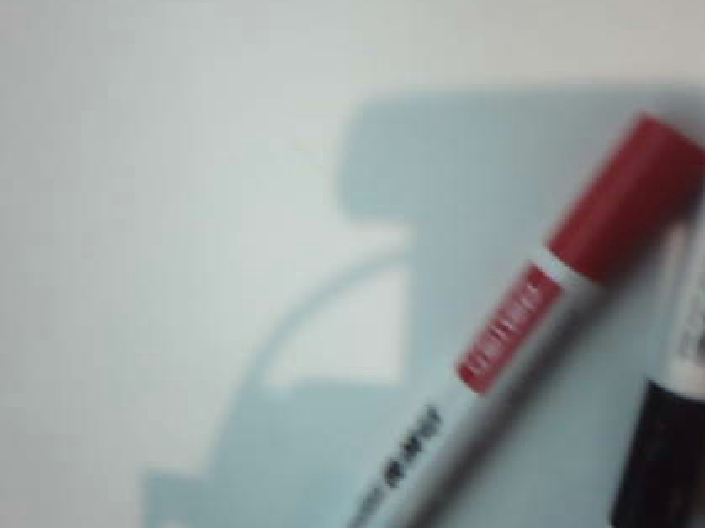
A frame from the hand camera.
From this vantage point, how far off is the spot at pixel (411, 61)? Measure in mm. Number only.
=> 172
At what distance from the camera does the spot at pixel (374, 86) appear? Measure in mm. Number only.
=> 175
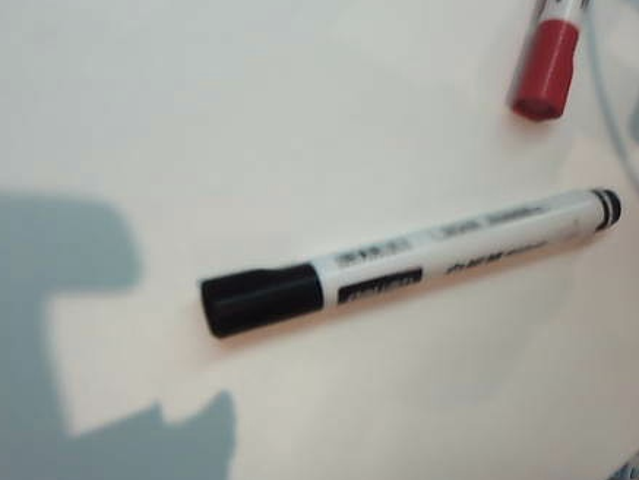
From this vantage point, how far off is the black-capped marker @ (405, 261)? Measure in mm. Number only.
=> 194
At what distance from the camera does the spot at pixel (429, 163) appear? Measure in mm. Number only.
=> 216
